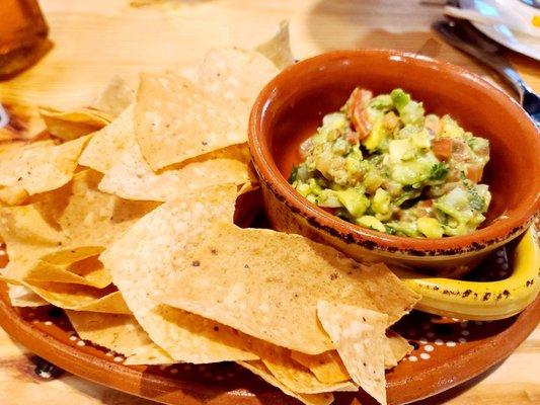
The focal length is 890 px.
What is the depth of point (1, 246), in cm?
39.1
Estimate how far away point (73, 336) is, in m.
0.359
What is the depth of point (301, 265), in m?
0.350
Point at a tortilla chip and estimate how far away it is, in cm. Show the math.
Location: (279, 286)
Opposite edges: (175, 277), (418, 298)
Apparent span = √((418 − 175)² + (298 − 277)²) = 244 px
Actual span ≈ 9.5 cm
Depth = focal length × actual span ÷ apparent span = 890 × 9.5 ÷ 244 = 34.7 cm
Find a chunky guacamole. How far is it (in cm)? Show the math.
Location: (395, 167)
Opposite edges: (302, 145), (488, 191)
Apparent span = √((488 − 302)² + (191 − 145)²) = 192 px
Actual span ≈ 8.1 cm
Depth = focal length × actual span ÷ apparent span = 890 × 8.1 ÷ 192 = 37.5 cm
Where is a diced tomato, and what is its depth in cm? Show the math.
Location: (360, 111)
Opposite edges: (359, 87), (362, 139)
Apparent span = √((362 − 359)² + (139 − 87)²) = 52 px
Actual span ≈ 2.3 cm
Depth = focal length × actual span ÷ apparent span = 890 × 2.3 ÷ 52 = 39.4 cm
